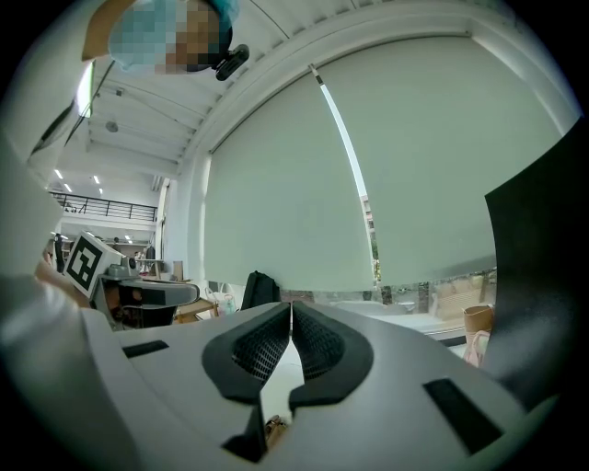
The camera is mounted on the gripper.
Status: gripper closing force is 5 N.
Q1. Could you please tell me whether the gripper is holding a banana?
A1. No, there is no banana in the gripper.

Q2. Report the point-to-point distance between the backpack at pixel (259, 288) and the surface at (228, 283).
A2. 20.1in.

Q3. How much distance separates the camera from the surface at (401, 300)?
A3. 29.6in.

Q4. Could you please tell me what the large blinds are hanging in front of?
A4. The windows.

Q5. Estimate depth: the surface at (201, 166).
A5. 64.0in.

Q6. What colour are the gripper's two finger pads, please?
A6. The finger pads are black.

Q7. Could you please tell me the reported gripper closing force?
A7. 5 N

Q8. Tell me: the backpack at pixel (259, 288) or the surface at (228, 283), which is nearer the camera?
A8. The backpack at pixel (259, 288).

